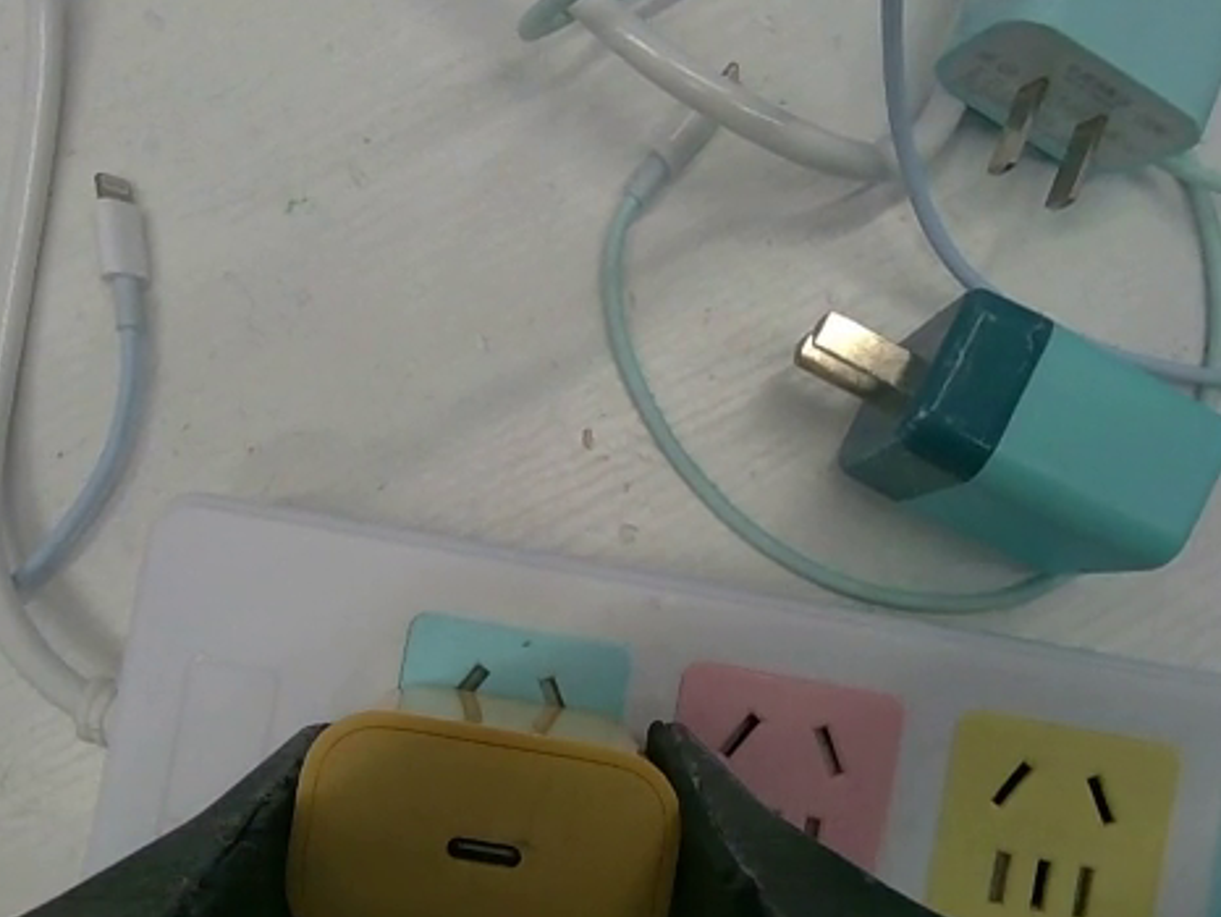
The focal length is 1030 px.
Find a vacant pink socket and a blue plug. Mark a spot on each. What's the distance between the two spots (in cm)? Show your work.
Vacant pink socket: at (810, 745), depth ≈ 15.3 cm
Blue plug: at (1002, 425), depth ≈ 14.4 cm
Offset in the image plane ≈ 5.3 cm
Depth offset = 15.3 - 14.4 = 0.9 cm
Straight-line distance = √(offset in the image plane² + depth offset²) = √(5.3² + 0.9²) = 5.4 cm
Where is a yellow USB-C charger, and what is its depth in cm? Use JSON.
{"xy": [478, 837], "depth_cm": 11.0}
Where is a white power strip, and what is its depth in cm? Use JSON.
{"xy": [273, 617], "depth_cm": 15.5}
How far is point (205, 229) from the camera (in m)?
0.191
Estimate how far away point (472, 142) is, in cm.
19.0
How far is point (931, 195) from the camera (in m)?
0.188
